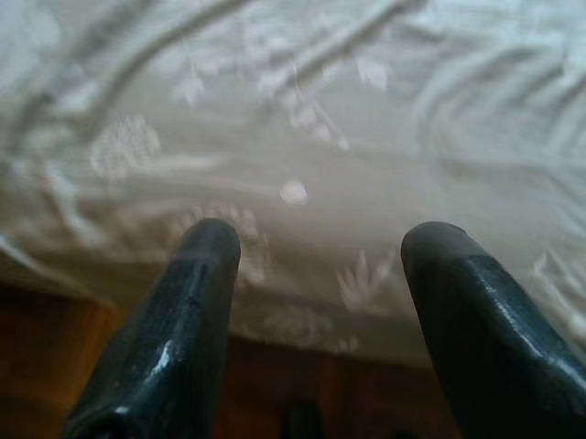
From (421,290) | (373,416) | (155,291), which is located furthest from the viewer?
(373,416)

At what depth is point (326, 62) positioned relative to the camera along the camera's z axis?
14.12 inches

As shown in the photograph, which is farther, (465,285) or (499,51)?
(499,51)

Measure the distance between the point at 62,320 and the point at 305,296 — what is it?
785mm

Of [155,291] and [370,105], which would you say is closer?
[155,291]

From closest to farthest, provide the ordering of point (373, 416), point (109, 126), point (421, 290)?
point (421, 290)
point (109, 126)
point (373, 416)

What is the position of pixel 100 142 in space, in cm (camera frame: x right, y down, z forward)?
(-16.3, -6.4, 31.0)

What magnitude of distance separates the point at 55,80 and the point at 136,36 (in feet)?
0.265

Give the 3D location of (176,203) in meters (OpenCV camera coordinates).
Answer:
(-0.098, -0.012, 0.305)

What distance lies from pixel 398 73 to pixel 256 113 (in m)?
0.149

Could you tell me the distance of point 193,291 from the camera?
0.212 ft

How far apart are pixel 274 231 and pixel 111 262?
14.4 cm

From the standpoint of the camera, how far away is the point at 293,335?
0.420 metres

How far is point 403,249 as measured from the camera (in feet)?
0.343

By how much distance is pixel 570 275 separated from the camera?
32.3 centimetres

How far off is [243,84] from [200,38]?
63 mm

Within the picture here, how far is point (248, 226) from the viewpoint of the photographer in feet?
1.011

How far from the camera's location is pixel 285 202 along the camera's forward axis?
0.312m

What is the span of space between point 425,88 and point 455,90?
0.103 ft

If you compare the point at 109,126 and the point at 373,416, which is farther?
the point at 373,416

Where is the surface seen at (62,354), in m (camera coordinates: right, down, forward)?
(-0.534, 0.314, 0.848)

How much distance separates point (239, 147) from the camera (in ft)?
1.054

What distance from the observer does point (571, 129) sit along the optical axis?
1.211 ft
